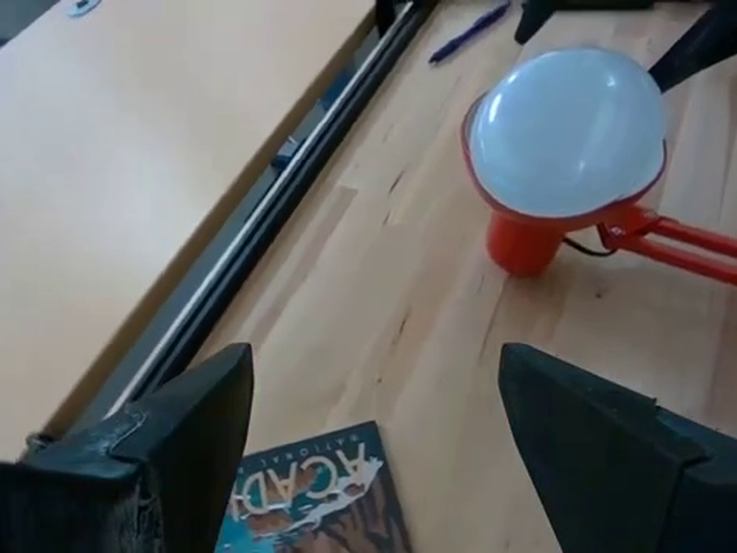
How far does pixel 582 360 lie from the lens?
14.65 inches

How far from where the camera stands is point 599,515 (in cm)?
7.5

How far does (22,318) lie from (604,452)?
0.570m

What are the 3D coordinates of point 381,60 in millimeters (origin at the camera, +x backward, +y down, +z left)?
(-621, -268, -15)

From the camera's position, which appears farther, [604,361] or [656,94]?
[604,361]

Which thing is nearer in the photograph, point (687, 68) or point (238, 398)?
point (238, 398)

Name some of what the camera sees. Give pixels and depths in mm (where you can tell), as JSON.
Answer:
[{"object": "pen", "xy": [470, 33], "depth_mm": 630}, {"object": "wooden table", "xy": [366, 277], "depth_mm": 451}, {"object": "lightbulb", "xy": [567, 126], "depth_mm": 272}, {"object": "dark rail", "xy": [281, 200], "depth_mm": 508}, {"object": "book", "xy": [310, 492], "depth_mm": 346}, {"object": "red lamp shade", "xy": [528, 231]}]

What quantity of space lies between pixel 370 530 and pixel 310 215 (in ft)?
0.986

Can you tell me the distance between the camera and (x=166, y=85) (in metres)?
0.695

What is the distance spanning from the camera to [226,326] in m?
0.451

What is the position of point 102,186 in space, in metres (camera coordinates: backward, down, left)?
(-0.586, -0.110, 0.326)

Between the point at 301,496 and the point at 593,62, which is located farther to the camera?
the point at 301,496

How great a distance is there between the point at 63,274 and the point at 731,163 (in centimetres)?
65.1

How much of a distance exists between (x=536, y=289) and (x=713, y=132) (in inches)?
9.21

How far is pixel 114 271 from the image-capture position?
19.68 inches

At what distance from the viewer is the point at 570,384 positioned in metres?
0.084

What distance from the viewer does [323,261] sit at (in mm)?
472

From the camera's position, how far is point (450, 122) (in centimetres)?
54.8
